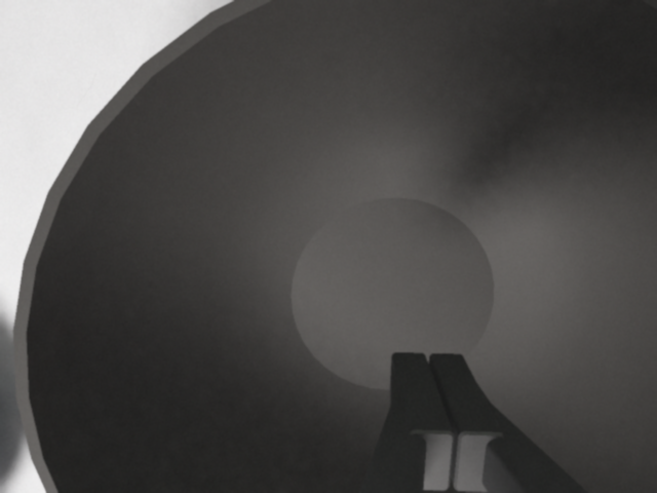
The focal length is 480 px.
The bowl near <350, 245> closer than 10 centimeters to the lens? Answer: no
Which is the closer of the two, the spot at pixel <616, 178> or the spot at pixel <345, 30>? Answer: the spot at pixel <345, 30>
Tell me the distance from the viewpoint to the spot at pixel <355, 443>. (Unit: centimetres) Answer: 19.3 centimeters
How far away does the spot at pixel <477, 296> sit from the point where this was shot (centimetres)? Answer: 18.7 centimeters
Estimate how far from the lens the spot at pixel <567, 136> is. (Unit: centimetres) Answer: 14.5 centimeters
